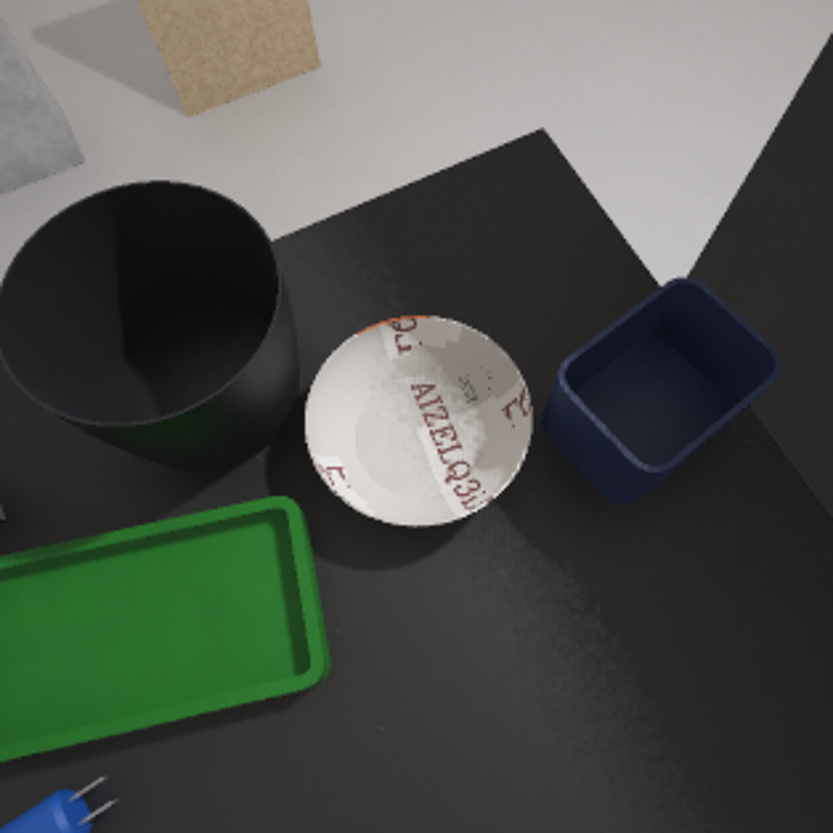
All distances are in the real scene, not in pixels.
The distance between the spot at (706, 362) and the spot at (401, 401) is 7.6 inches.
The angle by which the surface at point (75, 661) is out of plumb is 90°.
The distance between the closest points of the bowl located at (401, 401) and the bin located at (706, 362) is 0.5 inches.
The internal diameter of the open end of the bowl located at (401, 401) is 5.1 inches.
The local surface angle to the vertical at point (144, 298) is 9°.
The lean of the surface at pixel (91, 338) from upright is 9°.
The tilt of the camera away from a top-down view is 23°.
